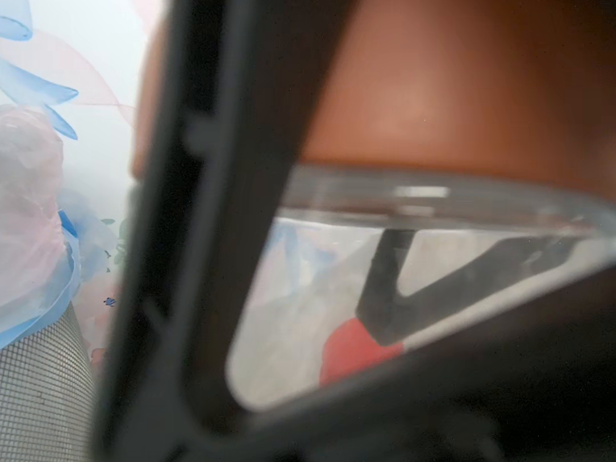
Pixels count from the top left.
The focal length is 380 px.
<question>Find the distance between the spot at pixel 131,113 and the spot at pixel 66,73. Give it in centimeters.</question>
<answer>7 centimeters.</answer>
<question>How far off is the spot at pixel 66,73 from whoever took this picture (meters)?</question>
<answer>0.45 meters.</answer>
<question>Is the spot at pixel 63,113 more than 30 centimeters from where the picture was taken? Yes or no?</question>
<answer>Yes.</answer>
